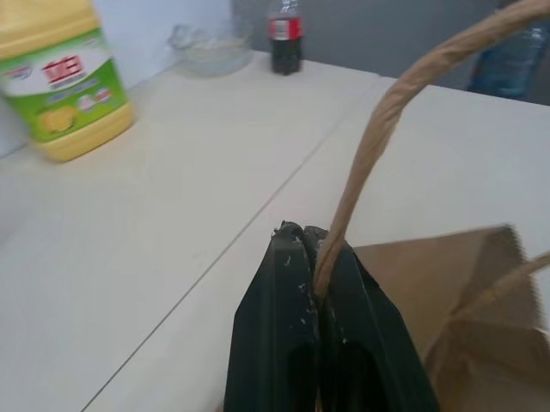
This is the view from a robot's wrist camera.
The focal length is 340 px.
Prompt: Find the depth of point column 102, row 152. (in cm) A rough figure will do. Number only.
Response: 49

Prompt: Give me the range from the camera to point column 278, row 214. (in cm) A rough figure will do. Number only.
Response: 38

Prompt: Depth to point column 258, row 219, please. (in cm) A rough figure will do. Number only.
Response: 37

